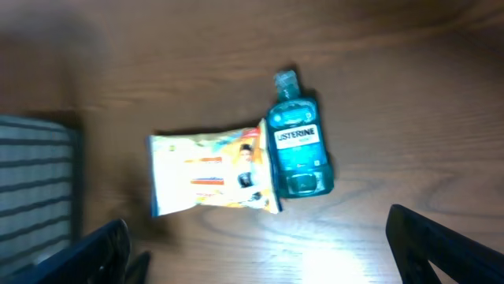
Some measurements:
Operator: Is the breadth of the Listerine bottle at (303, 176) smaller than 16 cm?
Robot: yep
